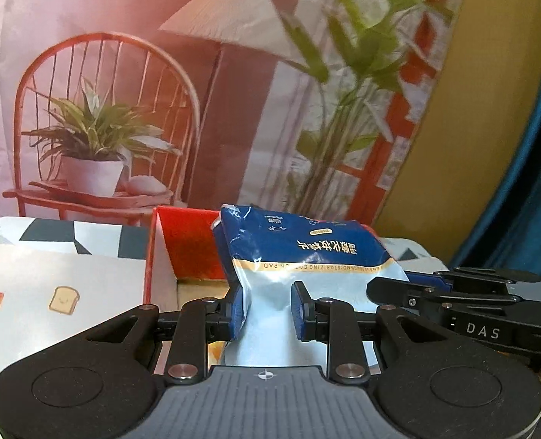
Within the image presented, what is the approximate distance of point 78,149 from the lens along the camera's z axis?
0.445 metres

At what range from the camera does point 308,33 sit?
0.429 m

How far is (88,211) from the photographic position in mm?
528

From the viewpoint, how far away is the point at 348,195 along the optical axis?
67.0cm

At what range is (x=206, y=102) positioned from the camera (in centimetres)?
47.0

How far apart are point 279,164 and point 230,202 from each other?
134mm

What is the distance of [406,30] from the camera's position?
1.460ft

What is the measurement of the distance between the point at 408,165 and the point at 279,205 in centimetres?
34.5

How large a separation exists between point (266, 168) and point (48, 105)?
46.4 centimetres

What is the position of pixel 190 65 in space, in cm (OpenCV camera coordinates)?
(-13.5, -26.3, 42.1)

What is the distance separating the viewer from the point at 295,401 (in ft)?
0.164

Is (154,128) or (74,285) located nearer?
(74,285)

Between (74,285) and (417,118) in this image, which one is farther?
(417,118)

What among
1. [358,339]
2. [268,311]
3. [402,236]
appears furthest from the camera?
[402,236]

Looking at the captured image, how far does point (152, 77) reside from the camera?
16.29 inches

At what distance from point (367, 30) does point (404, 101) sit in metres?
0.185

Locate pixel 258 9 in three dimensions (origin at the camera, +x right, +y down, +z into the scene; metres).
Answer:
(-0.020, -0.355, 0.385)

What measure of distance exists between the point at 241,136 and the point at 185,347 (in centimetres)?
50.1

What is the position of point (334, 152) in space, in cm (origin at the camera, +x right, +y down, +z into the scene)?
(13.9, -14.5, 59.5)

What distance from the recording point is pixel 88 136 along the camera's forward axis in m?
0.438

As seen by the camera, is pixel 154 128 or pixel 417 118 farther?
pixel 417 118

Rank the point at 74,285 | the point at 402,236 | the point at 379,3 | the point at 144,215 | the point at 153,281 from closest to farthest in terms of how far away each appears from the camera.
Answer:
the point at 153,281 → the point at 74,285 → the point at 379,3 → the point at 144,215 → the point at 402,236

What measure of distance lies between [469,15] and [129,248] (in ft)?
2.838
